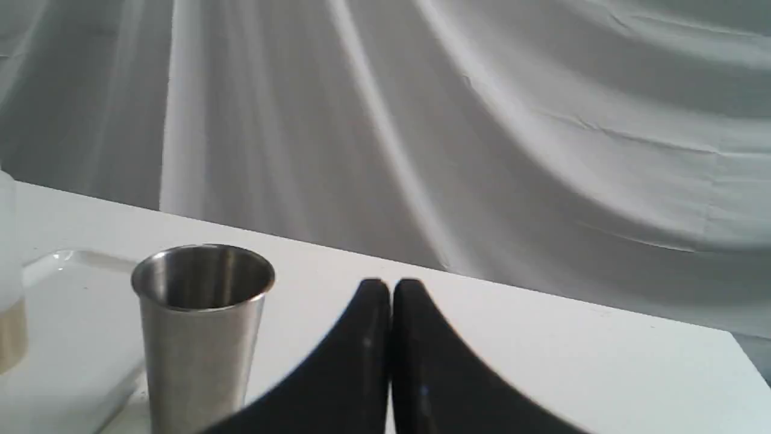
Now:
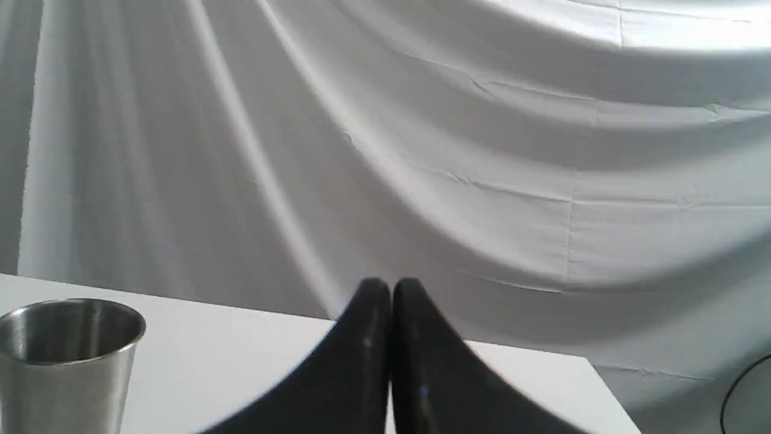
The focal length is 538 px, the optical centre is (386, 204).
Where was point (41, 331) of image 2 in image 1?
[180, 274]
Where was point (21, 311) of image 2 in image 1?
[163, 254]
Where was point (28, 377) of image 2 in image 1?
[168, 321]
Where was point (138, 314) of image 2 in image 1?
[268, 264]
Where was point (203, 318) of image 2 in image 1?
[321, 261]
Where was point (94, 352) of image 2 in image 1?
[228, 297]
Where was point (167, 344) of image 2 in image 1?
[289, 285]
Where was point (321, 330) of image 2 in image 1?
[433, 279]
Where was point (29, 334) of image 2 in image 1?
[169, 277]
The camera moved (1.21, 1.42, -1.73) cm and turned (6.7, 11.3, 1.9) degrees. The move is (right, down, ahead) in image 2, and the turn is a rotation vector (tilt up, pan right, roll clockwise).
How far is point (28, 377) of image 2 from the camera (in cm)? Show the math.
In image 1: (168, 321)
Lens distortion: small
With the camera's turn undone = (168, 321) rotated by (-6.7, -11.3, -1.9) degrees = (26, 417)
Disparity in y = 417 − 377 = 40 px
Pixels from centre = 417 − 204 = 213 px
Depth = (focal length × move down − pixels from centre × move ahead) / disparity = (538 × 1.42 − 213 × (-1.73)) / 40 = (763.96 − (-368.49)) / 40 = 1132.45 / 40 = 28.3 cm
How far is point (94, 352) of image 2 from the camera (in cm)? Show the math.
In image 1: (228, 297)
Lens distortion: small
With the camera's turn undone = (228, 297) rotated by (-6.7, -11.3, -1.9) degrees = (102, 382)
Disparity in y = 382 − 352 = 30 px
Pixels from centre = 382 − 204 = 178 px
Depth = (focal length × move down − pixels from centre × move ahead) / disparity = (538 × 1.42 − 178 × (-1.73)) / 30 = (763.96 − (-307.94)) / 30 = 1071.9 / 30 = 35.7 cm
